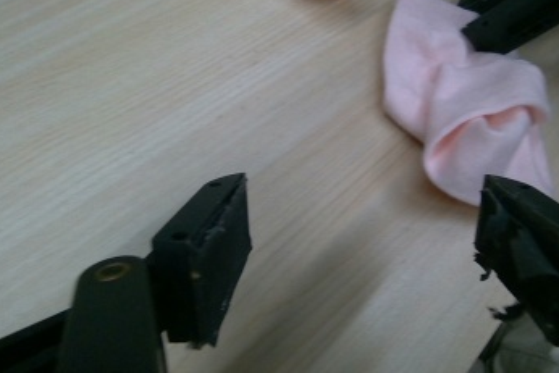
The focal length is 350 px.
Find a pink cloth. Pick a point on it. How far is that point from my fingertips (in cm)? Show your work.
Where the fingertips would meet: pixel (362, 202), depth ≈ 11.4 cm
Pink cloth: pixel (464, 94), depth ≈ 14.4 cm
Forward = object depth - fingertip depth = 14.4 - 11.4 = 3.0 cm
Right of the fingertips ≈ 4.4 cm
Down from the fingertips ≈ -4.2 cm
Total distance = √(forward² + right² + down²) = √(3.0² + 4.4² + (-4.2)²) = 6.8 cm
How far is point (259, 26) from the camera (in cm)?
15.5
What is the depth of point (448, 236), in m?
0.14
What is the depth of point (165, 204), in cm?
12.2
